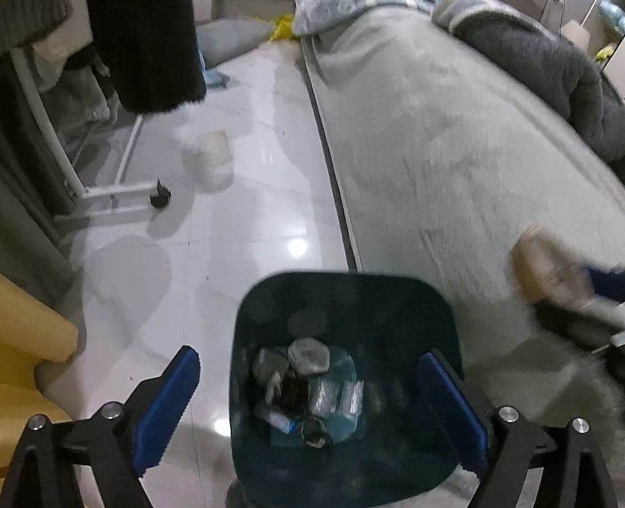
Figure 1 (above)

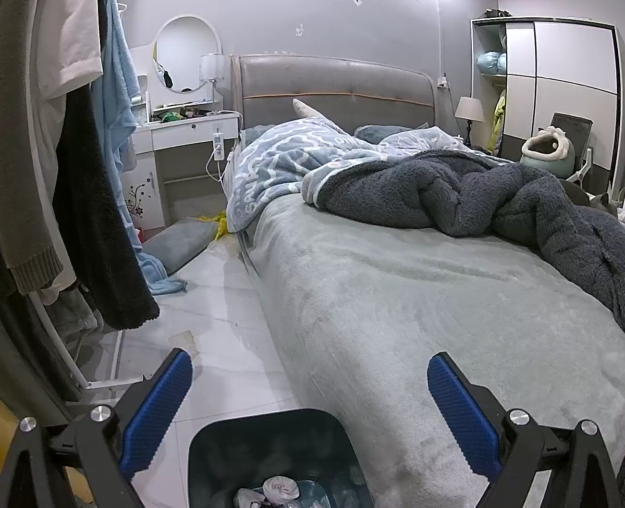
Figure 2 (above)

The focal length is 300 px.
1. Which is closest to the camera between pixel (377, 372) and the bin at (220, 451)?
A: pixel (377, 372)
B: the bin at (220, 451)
A: pixel (377, 372)
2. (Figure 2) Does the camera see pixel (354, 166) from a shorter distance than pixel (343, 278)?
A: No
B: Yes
A: No
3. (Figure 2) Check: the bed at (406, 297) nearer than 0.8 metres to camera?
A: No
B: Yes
B: Yes
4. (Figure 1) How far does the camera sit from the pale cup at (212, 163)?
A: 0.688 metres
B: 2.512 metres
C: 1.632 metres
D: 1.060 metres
A: 0.688 metres
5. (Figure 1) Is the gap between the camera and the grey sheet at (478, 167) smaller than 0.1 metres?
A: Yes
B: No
B: No
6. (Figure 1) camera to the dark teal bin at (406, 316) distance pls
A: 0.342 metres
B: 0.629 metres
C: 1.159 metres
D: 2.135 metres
A: 0.342 metres
